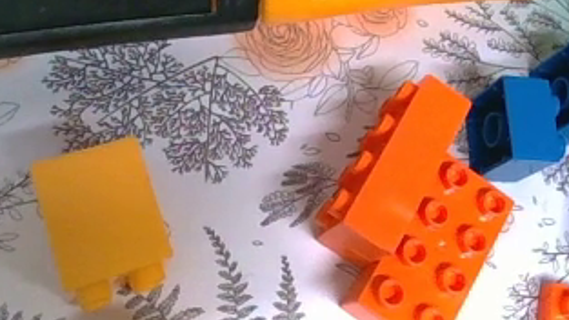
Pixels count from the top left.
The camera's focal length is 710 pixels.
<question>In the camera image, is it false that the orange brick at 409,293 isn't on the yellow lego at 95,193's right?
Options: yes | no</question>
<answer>yes</answer>
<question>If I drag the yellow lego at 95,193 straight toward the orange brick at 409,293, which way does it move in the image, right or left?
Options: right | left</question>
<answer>right</answer>
